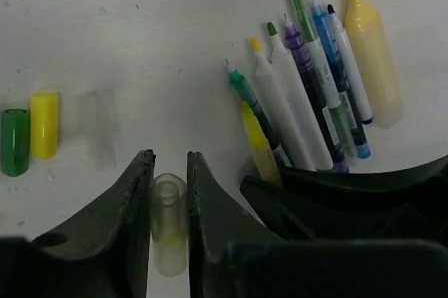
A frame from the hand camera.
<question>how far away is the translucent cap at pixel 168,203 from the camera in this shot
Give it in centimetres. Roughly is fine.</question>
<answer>12 cm</answer>
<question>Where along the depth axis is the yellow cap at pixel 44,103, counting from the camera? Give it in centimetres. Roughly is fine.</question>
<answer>18 cm</answer>
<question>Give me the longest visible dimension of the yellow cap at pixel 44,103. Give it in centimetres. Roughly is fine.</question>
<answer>3 cm</answer>
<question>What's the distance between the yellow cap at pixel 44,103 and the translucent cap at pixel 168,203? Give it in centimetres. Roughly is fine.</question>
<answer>9 cm</answer>
